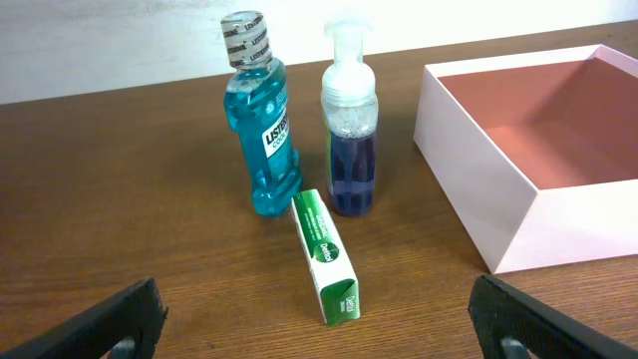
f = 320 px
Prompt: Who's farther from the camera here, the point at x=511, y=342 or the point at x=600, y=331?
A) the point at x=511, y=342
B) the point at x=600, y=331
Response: B)

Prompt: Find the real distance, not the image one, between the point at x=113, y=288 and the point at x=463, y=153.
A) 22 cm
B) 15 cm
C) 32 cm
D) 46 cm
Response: C)

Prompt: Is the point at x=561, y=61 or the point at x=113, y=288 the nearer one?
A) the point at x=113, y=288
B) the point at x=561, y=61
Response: A)

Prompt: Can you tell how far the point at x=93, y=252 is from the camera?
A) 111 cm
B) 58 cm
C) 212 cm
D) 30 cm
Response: D)

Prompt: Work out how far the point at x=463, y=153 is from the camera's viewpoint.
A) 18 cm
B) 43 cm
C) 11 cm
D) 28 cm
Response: D)

